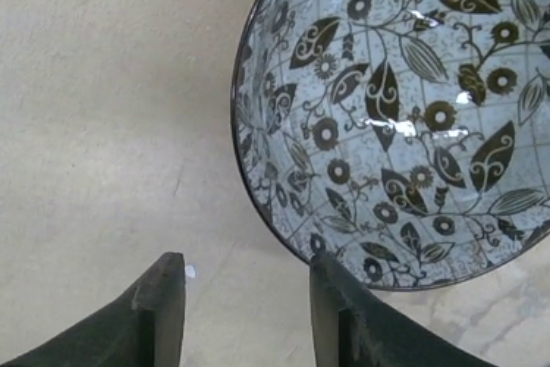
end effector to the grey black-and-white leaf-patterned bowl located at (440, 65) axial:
6.8 centimeters
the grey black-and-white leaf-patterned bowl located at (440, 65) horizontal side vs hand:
right
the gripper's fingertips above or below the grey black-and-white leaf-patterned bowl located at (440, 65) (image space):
below
